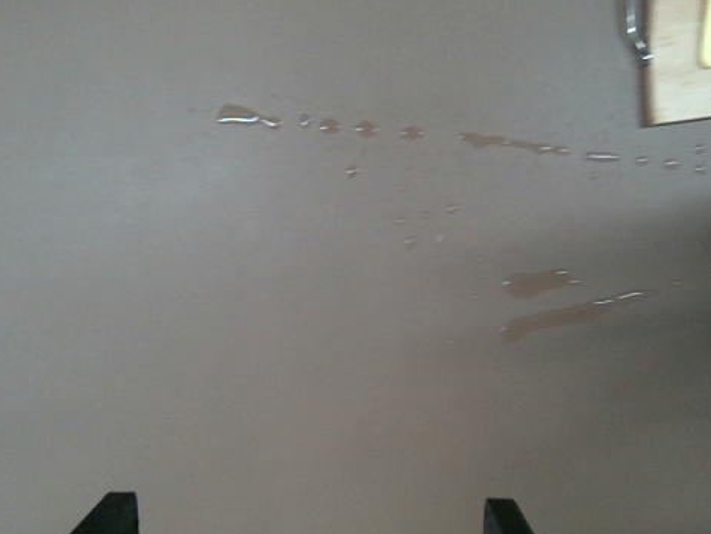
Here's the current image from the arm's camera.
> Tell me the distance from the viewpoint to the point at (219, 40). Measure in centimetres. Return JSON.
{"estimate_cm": 60.1}
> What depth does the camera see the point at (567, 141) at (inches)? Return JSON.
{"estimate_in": 23.9}
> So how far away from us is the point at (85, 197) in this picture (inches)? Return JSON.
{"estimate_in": 24.4}
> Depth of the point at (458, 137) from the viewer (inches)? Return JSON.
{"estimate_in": 23.9}
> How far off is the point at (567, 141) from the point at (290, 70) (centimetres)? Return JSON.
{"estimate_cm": 29.0}
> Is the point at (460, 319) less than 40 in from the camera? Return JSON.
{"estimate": true}
